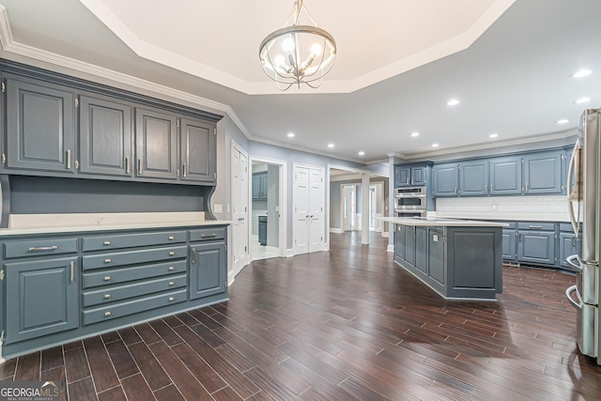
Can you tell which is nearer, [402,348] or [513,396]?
[513,396]

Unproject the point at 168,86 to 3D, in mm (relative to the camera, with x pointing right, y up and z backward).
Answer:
(-1537, 1323, -3166)

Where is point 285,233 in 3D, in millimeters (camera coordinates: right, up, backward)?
(-344, -729, -6031)

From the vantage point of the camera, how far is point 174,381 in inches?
70.7

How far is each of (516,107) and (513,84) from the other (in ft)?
3.14

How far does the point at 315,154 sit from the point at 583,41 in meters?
4.88

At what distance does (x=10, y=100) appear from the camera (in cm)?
220

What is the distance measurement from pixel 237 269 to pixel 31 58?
3.48 meters

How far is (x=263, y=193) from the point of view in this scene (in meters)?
8.09

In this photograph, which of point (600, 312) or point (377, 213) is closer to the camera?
point (600, 312)

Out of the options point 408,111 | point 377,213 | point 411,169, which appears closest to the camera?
point 408,111

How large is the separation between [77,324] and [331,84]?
3489 mm

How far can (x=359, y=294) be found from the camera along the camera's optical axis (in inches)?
140

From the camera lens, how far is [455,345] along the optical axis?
2271 millimetres

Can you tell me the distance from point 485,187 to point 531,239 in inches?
51.4

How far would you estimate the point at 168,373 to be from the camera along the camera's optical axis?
6.18 feet

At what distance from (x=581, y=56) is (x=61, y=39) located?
4611 mm

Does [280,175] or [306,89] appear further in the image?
[280,175]

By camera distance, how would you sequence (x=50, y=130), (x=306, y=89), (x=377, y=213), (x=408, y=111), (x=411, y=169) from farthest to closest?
(x=377, y=213) > (x=411, y=169) > (x=408, y=111) > (x=306, y=89) > (x=50, y=130)

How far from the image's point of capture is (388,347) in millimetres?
2227

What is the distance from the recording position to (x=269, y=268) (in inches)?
197

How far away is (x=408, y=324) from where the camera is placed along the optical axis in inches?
105

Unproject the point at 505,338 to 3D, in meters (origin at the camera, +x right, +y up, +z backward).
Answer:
(1.80, -1.21, -2.39)
